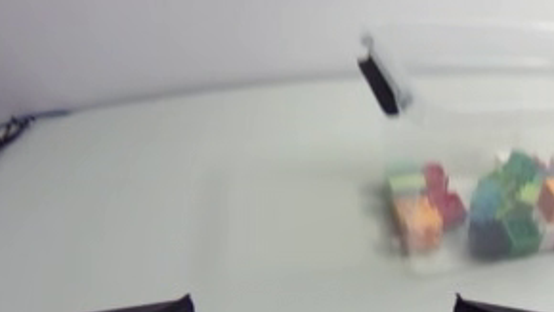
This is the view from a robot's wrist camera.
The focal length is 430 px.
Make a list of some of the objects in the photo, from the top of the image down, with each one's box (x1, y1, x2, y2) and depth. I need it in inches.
small red object: [422, 163, 447, 191], 12.5 in
colored cube: [388, 172, 426, 197], 14.0 in
colored cube: [434, 191, 466, 230], 13.3 in
colored cube: [395, 197, 443, 253], 14.3 in
colored cube: [504, 214, 543, 256], 14.4 in
colored cube: [468, 220, 510, 260], 14.4 in

